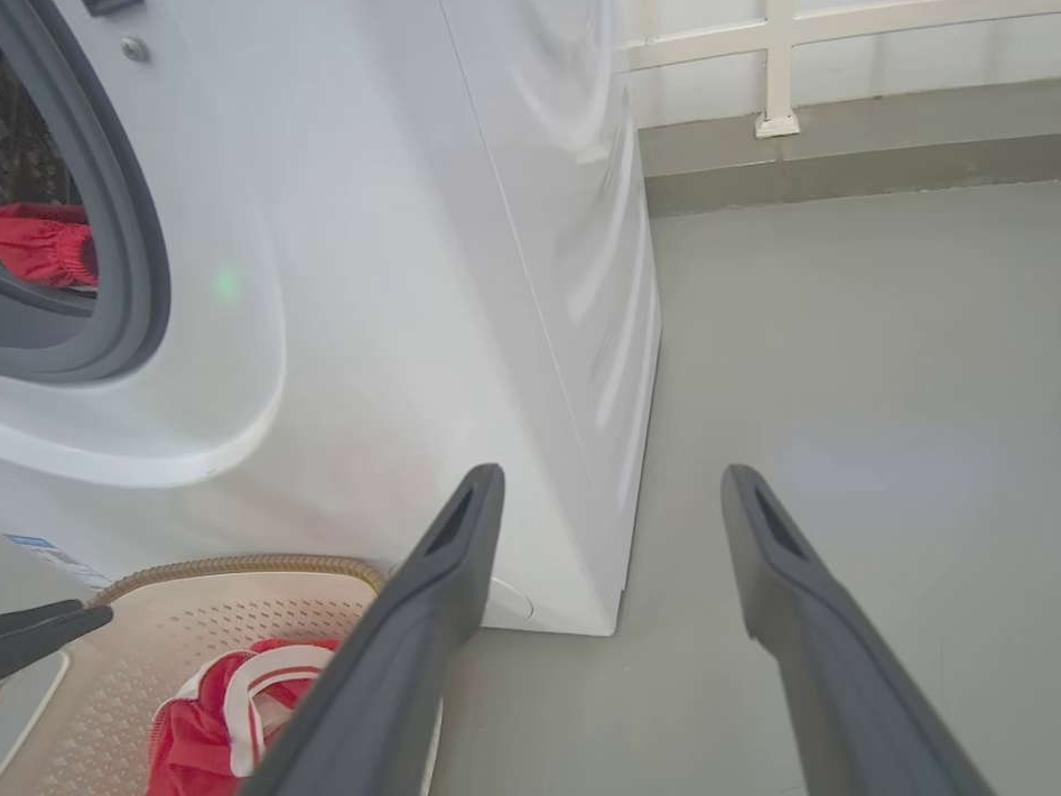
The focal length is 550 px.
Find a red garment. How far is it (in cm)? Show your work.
Pixel: (35, 244)
Endpoints: (31, 204), (31, 283)
Size in the image = 283 - 204 = 79 px
Actual size ≈ 4.8 cm
Distance from the camera = focal length * actual size / size in the image = 550 * 4.8 / 79 = 33.4 cm
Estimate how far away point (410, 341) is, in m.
0.216
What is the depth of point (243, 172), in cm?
18.0
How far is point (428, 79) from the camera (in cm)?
16.9
